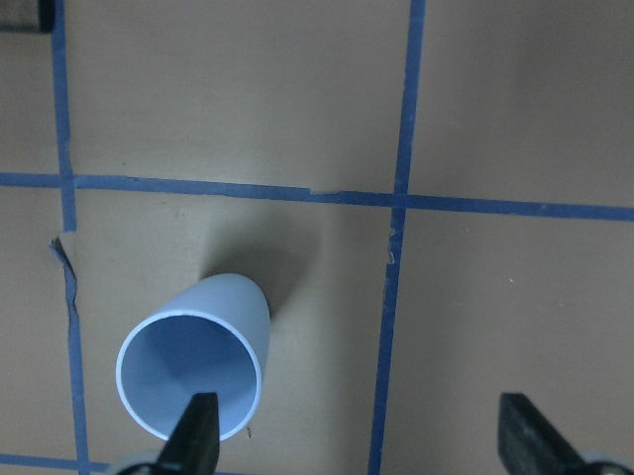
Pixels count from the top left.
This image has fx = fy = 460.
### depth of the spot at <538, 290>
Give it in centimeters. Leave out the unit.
33.8

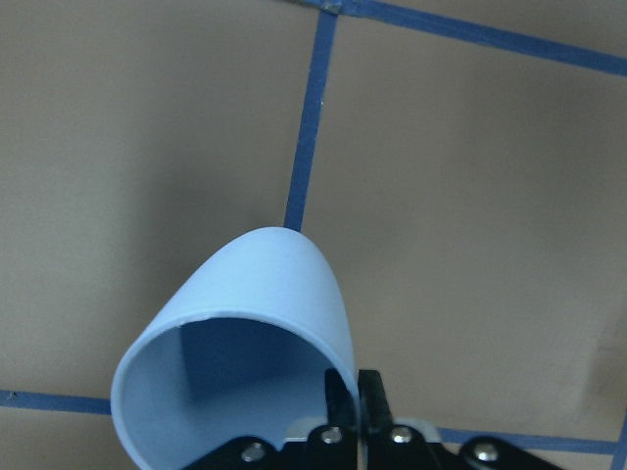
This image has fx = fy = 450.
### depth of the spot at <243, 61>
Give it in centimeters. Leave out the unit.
23.6

